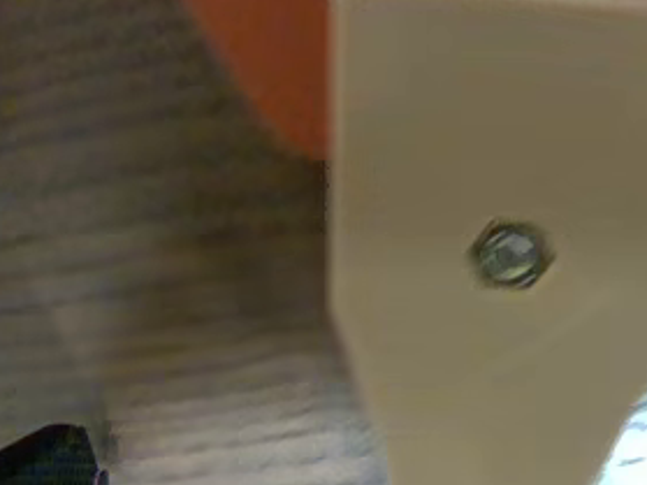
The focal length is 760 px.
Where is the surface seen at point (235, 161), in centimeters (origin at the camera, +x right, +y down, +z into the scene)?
(-1.0, -0.9, 8.8)

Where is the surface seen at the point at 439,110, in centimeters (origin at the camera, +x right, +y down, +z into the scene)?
(1.0, -1.1, 6.3)

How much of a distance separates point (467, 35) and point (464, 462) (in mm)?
43

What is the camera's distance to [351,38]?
0.063 metres

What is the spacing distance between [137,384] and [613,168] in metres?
0.068

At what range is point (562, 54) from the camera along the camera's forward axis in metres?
0.059

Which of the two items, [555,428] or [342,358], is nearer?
[555,428]

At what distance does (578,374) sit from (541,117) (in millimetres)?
26

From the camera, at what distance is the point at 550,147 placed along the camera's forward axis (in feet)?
0.204

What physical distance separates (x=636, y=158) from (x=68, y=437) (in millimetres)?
75

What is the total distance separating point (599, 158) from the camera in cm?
6.2

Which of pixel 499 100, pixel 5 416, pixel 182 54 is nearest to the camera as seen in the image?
pixel 499 100

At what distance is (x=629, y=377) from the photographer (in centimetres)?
6.9

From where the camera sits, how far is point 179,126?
8.8cm

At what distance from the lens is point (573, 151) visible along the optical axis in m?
0.062

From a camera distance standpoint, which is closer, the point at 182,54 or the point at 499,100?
the point at 499,100

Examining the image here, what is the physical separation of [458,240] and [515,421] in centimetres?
2.0

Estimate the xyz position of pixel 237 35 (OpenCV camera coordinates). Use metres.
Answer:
(-0.007, -0.019, 0.070)

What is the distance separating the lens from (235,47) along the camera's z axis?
2.77 inches

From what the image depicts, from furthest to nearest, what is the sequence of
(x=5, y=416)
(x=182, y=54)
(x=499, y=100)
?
(x=5, y=416)
(x=182, y=54)
(x=499, y=100)

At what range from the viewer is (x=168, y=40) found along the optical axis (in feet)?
0.277

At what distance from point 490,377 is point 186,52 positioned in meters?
0.047

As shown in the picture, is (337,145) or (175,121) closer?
(337,145)
